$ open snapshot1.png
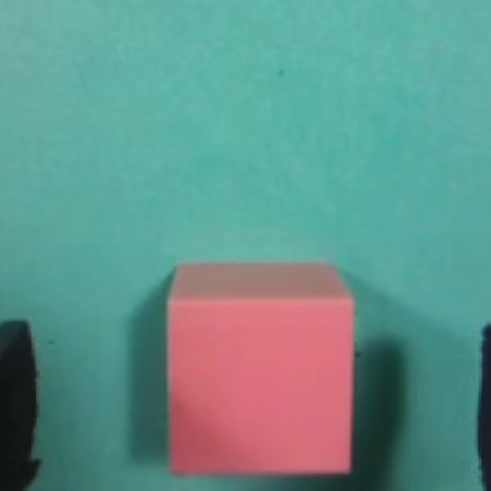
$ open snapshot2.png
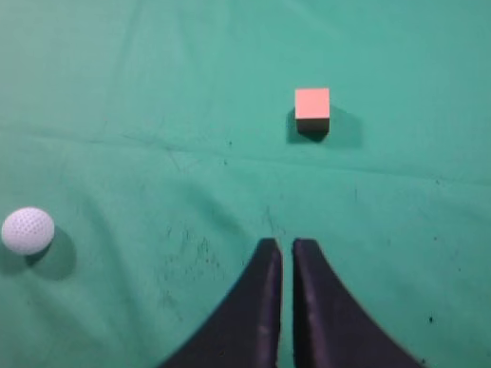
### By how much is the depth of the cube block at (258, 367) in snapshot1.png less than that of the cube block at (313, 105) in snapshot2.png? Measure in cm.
28.2 cm

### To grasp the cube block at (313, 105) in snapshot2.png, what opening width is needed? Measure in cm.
3.0 cm

